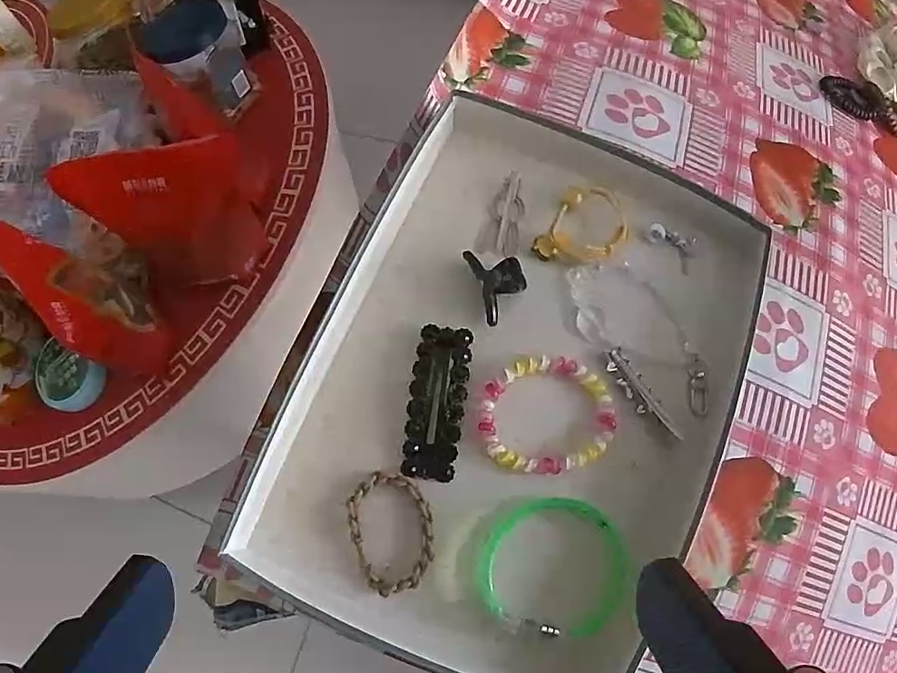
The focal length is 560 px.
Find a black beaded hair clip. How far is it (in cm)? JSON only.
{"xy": [441, 367], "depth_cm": 28.3}
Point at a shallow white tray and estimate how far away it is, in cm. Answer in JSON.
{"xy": [340, 421], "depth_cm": 29.0}
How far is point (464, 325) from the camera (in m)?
0.294
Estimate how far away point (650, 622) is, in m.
0.099
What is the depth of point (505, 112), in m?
0.288
